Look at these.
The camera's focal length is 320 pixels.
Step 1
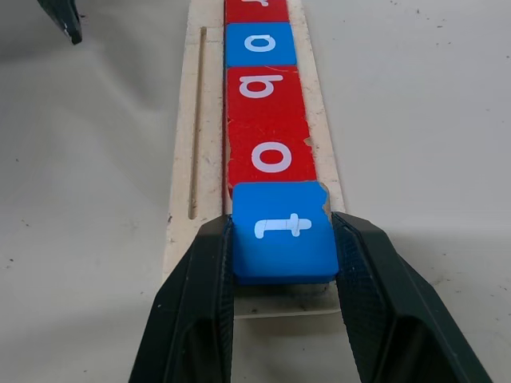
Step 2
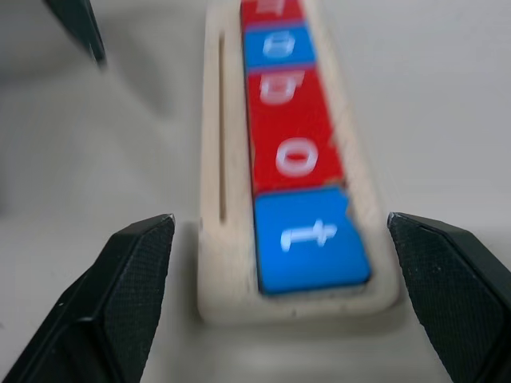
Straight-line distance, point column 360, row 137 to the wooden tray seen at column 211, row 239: 2.7 inches.
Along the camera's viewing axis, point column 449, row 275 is 2.8 inches out.
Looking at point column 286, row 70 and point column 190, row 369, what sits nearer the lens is point column 190, row 369.
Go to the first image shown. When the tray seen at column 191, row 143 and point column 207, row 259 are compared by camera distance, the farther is the tray seen at column 191, row 143.
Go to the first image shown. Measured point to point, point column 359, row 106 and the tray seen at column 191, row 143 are 2.8 inches apart.
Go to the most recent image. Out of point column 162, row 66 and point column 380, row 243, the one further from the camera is point column 162, row 66.
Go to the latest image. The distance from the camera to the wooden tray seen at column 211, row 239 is 4.2 inches.
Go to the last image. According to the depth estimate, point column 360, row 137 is 4.8 inches from the camera.
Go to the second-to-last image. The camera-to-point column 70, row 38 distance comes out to 3.8 inches.
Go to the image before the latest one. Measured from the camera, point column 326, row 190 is 3.8 inches away.
